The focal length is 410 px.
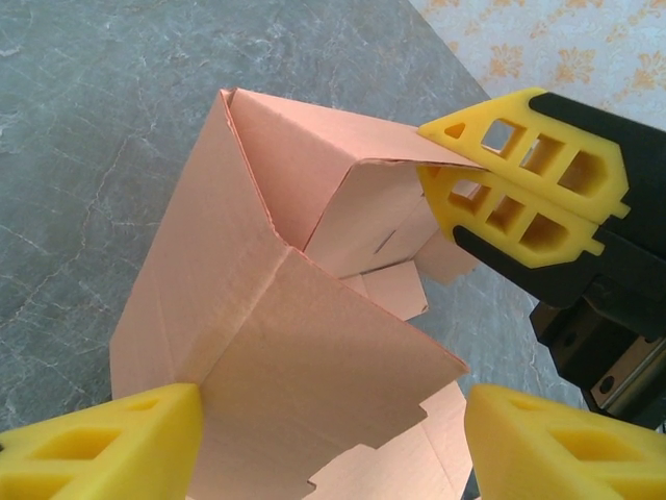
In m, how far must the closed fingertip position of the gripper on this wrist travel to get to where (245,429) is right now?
0.022

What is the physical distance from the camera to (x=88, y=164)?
19.1cm

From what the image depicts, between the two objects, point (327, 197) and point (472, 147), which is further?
point (472, 147)

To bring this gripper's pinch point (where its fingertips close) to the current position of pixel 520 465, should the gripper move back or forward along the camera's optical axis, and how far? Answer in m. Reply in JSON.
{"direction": "back", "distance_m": 0.025}

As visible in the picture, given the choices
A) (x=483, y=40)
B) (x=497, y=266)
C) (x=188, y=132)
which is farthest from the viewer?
(x=483, y=40)

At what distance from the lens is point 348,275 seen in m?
0.233

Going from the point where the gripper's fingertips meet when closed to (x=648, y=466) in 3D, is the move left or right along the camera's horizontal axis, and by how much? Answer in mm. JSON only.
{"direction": "right", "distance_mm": 45}

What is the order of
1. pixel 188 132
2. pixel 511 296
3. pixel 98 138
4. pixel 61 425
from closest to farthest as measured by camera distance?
pixel 61 425 < pixel 98 138 < pixel 188 132 < pixel 511 296

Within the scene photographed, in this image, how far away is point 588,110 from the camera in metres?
0.107

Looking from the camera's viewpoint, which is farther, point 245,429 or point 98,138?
point 98,138

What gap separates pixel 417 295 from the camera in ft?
0.890

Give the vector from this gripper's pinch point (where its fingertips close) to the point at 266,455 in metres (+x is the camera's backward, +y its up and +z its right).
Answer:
(-0.007, -0.016, -0.016)

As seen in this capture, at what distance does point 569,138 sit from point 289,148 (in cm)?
8.0

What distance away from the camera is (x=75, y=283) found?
0.539ft

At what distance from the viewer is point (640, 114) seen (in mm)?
547

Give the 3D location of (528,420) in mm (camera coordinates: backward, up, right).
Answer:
(-72, -30, 35)

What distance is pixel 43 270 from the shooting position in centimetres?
15.9

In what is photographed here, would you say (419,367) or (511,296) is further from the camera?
(511,296)

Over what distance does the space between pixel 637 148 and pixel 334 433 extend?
10.3 cm

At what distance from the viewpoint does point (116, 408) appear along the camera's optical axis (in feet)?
0.251

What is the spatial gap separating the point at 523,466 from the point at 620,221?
0.237 ft

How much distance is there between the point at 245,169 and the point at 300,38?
1.086 feet

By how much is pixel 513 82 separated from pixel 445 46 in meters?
0.119

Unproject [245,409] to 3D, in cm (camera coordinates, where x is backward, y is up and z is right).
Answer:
(-9.1, -3.6, -1.9)

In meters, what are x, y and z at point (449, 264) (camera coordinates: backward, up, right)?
(-0.262, -0.008, 0.078)

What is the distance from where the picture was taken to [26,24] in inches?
8.12
